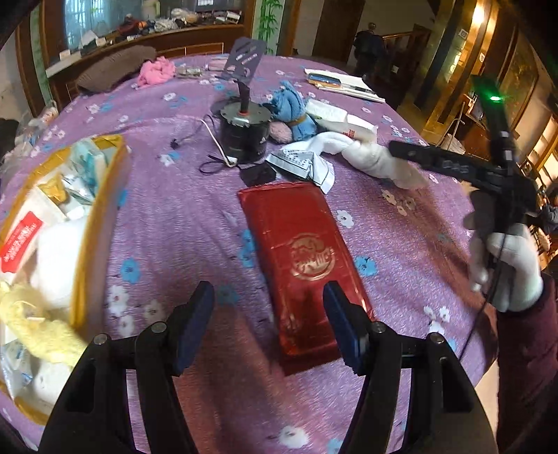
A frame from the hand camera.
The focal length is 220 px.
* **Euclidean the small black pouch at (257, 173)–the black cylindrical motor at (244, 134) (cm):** 4.3
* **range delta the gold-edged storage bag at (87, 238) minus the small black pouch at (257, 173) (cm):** -10.3
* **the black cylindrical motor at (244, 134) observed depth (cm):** 20.6
